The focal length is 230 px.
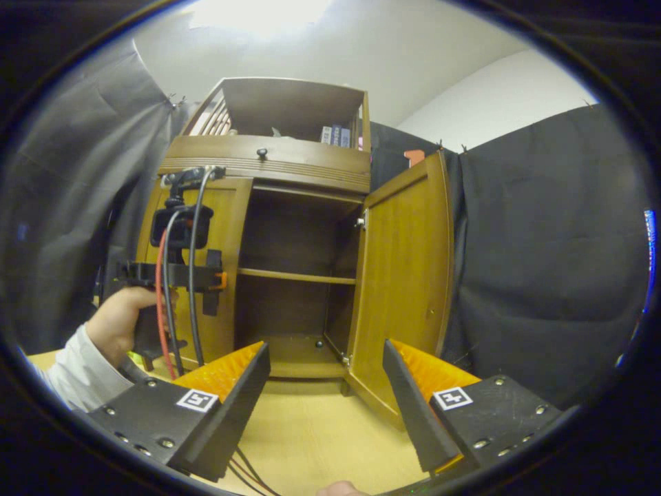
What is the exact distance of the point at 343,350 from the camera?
53.6 centimetres

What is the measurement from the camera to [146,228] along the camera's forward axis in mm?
378

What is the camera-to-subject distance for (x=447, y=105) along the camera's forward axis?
1.633m

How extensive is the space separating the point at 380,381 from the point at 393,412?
82 millimetres

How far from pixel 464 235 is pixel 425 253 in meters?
1.166

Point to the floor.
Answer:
[311,427]

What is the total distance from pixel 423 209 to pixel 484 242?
3.460 feet

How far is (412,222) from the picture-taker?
340 mm

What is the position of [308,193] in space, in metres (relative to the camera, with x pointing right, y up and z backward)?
(-0.053, 0.147, -0.511)

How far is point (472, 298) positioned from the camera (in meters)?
1.046

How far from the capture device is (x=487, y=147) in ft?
3.605

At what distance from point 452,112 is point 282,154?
2143 mm

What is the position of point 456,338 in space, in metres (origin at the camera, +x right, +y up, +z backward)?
(0.757, -0.608, -1.062)

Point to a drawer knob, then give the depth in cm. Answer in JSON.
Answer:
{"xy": [261, 151], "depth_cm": 46.3}

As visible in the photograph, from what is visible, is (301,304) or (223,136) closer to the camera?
(223,136)

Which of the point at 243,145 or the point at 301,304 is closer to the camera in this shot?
the point at 243,145

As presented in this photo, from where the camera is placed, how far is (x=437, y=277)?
264 mm

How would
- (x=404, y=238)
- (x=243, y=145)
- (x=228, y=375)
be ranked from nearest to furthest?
(x=228, y=375), (x=404, y=238), (x=243, y=145)

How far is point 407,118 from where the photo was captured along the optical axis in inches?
91.02
